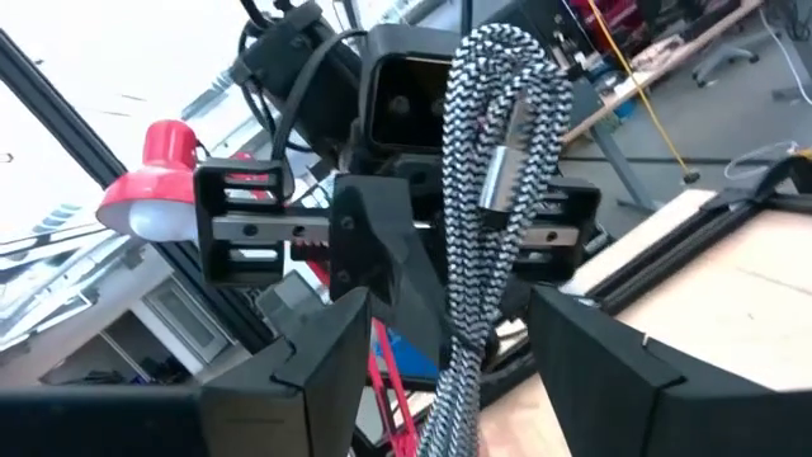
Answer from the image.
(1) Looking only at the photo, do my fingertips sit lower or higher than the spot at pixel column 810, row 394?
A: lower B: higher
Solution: B: higher
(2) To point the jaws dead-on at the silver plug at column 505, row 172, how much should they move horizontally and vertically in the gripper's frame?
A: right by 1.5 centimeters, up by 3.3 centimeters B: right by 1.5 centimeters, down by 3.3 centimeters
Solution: A: right by 1.5 centimeters, up by 3.3 centimeters
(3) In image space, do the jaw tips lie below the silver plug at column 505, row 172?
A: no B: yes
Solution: B: yes
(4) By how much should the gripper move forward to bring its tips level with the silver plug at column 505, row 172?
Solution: 1.0 centimeters.
